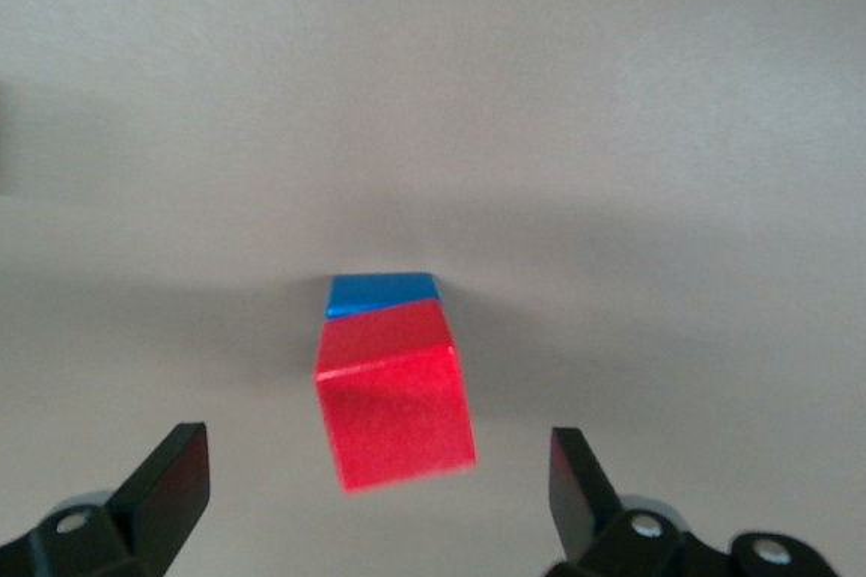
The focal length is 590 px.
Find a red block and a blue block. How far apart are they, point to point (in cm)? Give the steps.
Red block: at (395, 395), depth: about 19.6 cm
Blue block: at (378, 294), depth: about 25.9 cm
Offset in the image plane: about 2.9 cm
Depth offset = 25.9 - 19.6 = 6.3 cm
Straight-line distance = sqrt(offset in the image plane^2 + depth offset^2) = sqrt(2.9^2 + 6.3^2) = 6.9 cm
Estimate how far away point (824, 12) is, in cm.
28.1
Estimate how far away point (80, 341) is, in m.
0.28
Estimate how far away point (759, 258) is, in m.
0.30
